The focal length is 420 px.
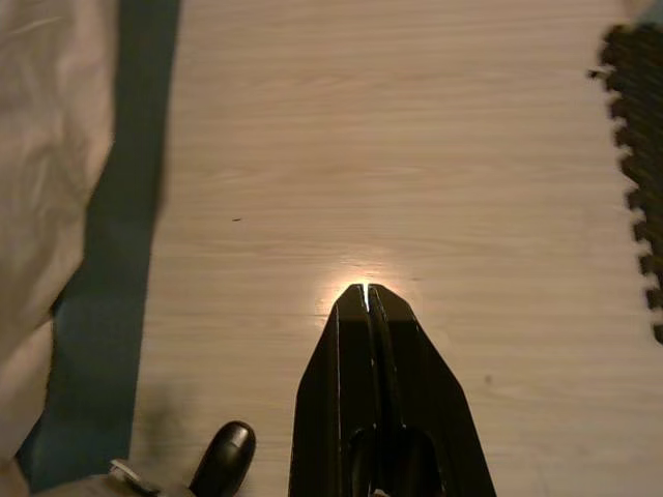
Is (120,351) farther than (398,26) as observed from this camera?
No

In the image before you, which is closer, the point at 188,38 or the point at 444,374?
the point at 444,374

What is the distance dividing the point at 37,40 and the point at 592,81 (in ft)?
2.875

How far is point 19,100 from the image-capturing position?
0.456 meters

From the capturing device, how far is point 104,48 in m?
0.570

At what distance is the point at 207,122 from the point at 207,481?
2.038ft

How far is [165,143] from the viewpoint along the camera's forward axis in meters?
0.817

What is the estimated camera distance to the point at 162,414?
0.671m

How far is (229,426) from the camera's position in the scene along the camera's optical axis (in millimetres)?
640

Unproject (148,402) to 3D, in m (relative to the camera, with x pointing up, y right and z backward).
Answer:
(-0.261, -0.297, -0.679)

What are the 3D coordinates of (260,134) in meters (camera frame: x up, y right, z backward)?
(0.207, -0.137, -0.808)

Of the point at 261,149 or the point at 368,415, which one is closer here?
the point at 368,415

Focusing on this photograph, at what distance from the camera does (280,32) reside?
857 millimetres

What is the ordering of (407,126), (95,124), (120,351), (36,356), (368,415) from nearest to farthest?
(368,415)
(36,356)
(95,124)
(120,351)
(407,126)

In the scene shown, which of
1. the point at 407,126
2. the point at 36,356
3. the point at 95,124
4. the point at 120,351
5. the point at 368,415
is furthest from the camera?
the point at 407,126

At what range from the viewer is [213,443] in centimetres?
62.2

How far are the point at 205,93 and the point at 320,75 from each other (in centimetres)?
23.2

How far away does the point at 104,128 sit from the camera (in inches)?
22.07

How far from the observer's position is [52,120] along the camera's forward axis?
49.1 cm

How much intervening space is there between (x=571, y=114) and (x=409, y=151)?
0.302 metres

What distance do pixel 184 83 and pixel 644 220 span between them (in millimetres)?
870

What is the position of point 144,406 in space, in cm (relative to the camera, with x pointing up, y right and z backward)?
(-26.7, -30.4, -67.8)

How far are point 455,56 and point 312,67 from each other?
0.922 ft
